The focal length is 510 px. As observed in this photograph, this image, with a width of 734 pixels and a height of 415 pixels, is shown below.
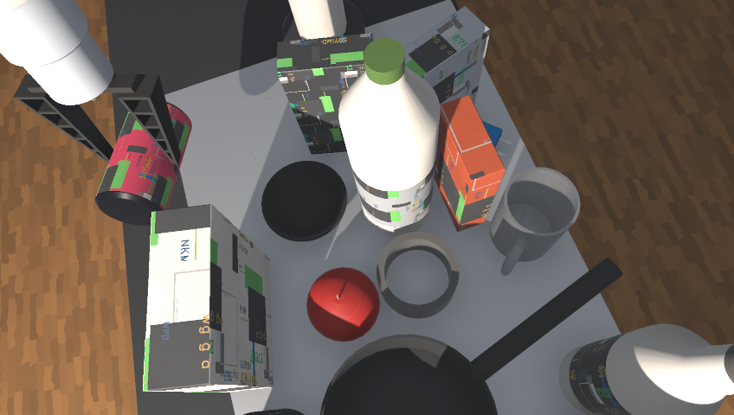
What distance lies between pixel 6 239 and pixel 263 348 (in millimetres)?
1304

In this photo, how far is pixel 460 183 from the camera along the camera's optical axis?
1.760 ft

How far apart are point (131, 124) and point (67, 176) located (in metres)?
1.208

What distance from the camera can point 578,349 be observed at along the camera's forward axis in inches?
21.64

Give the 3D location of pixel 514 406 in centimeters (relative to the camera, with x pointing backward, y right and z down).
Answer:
(-57.0, 16.3, 22.1)

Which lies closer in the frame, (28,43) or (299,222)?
(28,43)

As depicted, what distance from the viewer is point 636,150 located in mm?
1419

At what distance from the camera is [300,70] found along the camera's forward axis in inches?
20.41

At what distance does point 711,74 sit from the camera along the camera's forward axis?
1.477 meters

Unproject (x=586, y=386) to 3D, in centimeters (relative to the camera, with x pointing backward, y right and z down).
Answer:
(-48.7, 20.8, 17.0)

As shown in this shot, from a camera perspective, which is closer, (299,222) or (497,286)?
(497,286)

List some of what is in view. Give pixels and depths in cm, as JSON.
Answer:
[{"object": "box", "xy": [320, 84], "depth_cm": 54.2}, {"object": "bottle", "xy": [391, 139], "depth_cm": 41.8}]

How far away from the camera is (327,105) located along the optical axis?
22.88 inches

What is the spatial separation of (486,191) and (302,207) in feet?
0.815

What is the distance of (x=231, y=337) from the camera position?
1.557 feet

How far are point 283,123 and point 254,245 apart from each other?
20.8 centimetres

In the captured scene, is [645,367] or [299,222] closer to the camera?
[645,367]

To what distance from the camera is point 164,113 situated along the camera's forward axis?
1.536 feet
